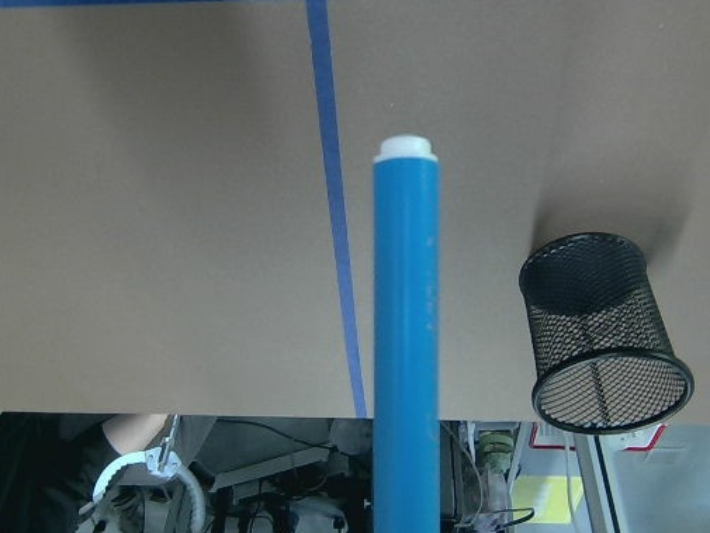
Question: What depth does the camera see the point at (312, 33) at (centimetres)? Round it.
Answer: 32cm

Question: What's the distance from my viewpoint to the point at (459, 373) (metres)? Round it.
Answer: 0.53m

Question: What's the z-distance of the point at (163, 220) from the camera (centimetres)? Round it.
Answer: 42cm

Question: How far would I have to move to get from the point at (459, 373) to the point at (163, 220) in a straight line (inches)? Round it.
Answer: 10in

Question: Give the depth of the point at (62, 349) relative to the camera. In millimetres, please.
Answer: 538mm

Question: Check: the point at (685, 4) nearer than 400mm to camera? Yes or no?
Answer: yes

